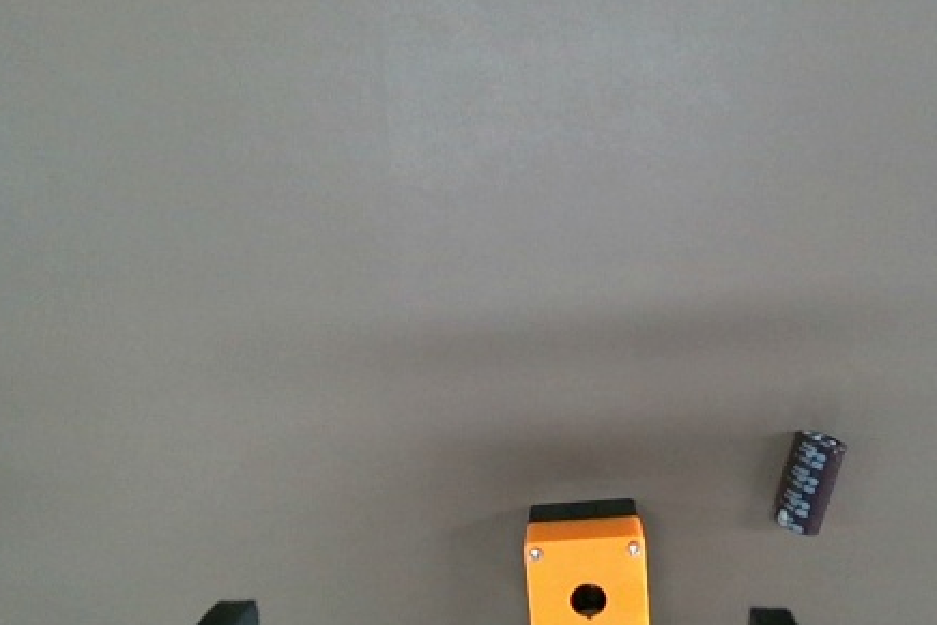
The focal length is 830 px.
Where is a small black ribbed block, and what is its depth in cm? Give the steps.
Location: (806, 482)
Edge pixels: (793, 533), (822, 432)
Size in the image = √((822 - 793)² + (533 - 432)²) = 105 px
True size ≈ 6.8 cm
Depth = focal length · true size / size in the image = 830 · 6.8 / 105 = 53.8 cm
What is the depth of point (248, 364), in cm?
53.7
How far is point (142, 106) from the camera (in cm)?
51.0
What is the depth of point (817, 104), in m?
0.51
